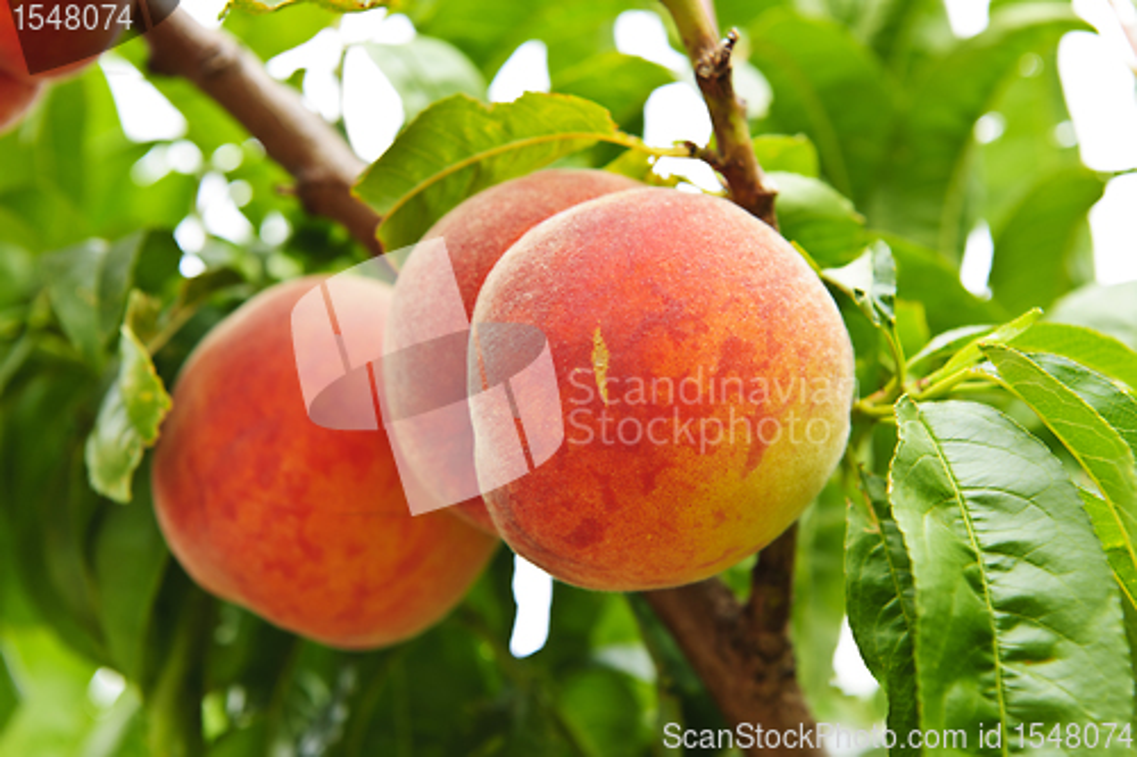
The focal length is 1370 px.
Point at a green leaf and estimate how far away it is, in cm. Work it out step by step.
Position in the image: (883, 601)
Endpoints: (862, 471), (906, 753)
Apparent size = √((906 − 862)² + (753 − 471)²) = 285 px
Real size ≈ 5.0 cm
Depth = focal length × real size / apparent size = 1370 × 5.0 / 285 = 24.0 cm
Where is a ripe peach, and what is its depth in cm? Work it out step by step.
Position in the image: (660, 389)
Endpoints: (624, 589), (696, 198)
Apparent size = √((696 − 624)² + (589 − 198)²) = 398 px
Real size ≈ 6.7 cm
Depth = focal length × real size / apparent size = 1370 × 6.7 / 398 = 23.1 cm
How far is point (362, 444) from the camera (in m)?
0.312
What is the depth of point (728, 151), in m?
0.256
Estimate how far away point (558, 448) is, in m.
0.230
